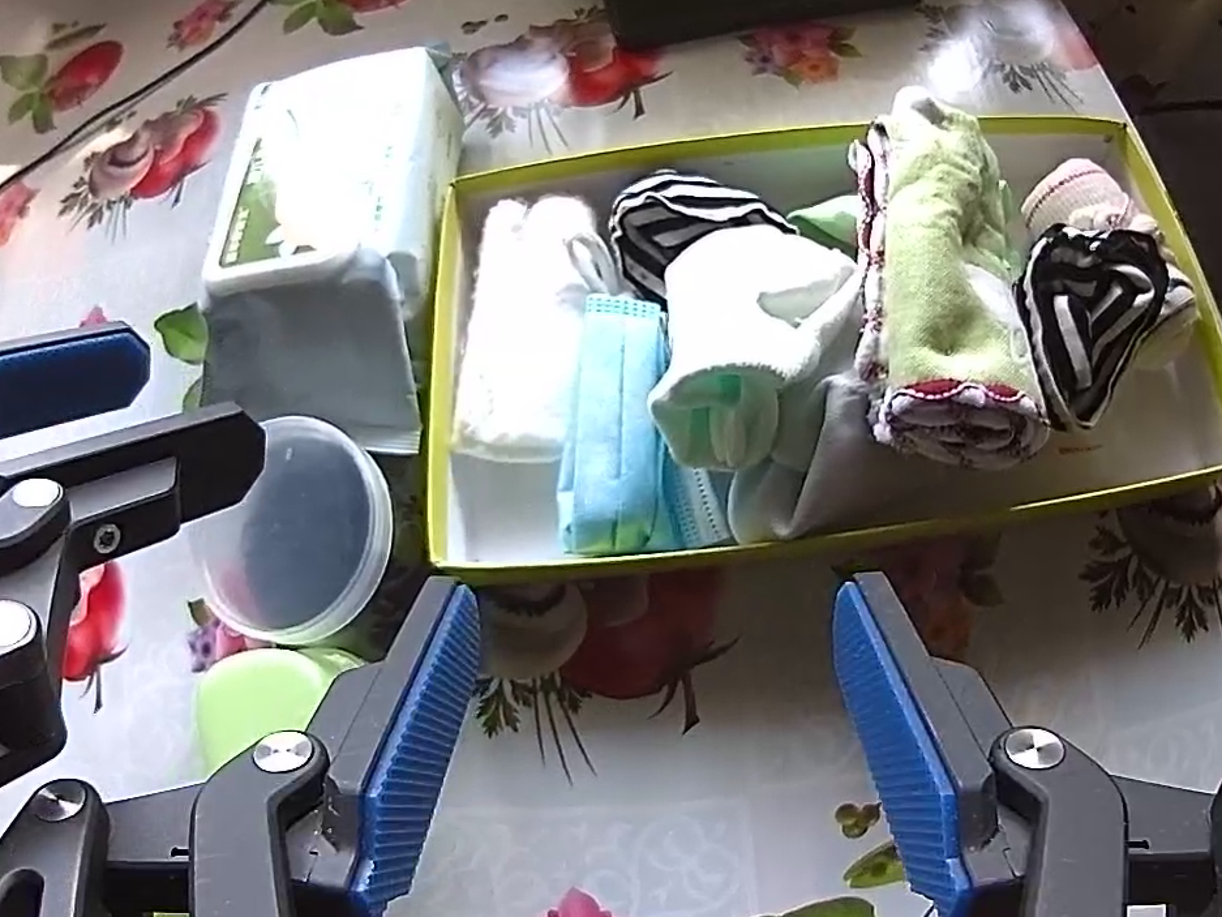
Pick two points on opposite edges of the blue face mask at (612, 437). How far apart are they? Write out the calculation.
Physical size ≈ 8.4 cm
Edges: (606, 553), (621, 296)
Size in the image = √((621 − 606)² + (553 − 296)²) = 257 px
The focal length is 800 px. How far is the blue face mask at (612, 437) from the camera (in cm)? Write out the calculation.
Depth = focal length × physical size ÷ size in the image = 800 × 8.4 ÷ 257 = 26.1 cm
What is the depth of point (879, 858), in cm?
21.8
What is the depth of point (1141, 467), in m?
0.26
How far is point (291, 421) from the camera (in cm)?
23.4
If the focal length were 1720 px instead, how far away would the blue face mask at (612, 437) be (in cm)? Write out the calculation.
Depth = focal length × physical size ÷ size in the image = 1720 × 8.4 ÷ 257 = 56.2 cm
